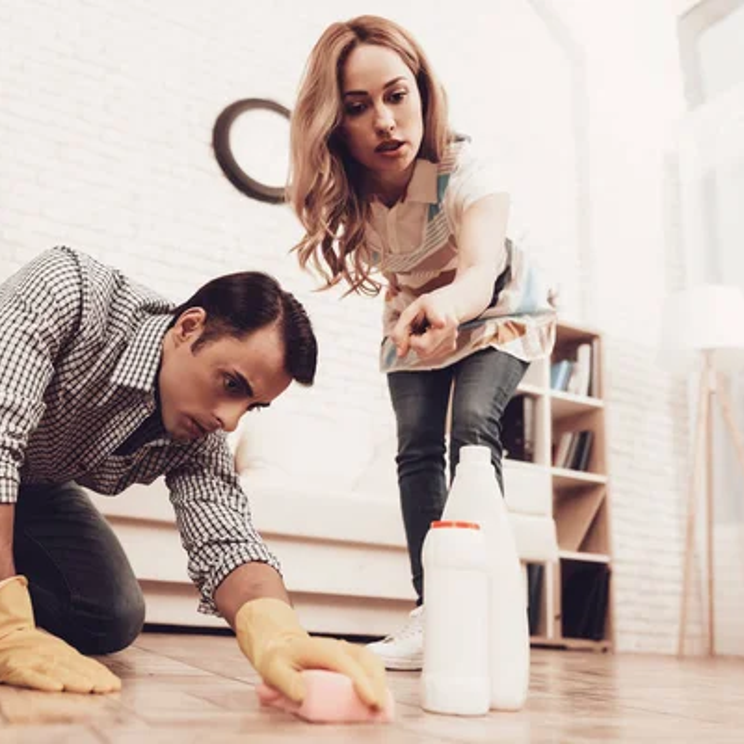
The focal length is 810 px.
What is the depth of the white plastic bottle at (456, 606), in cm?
86.0
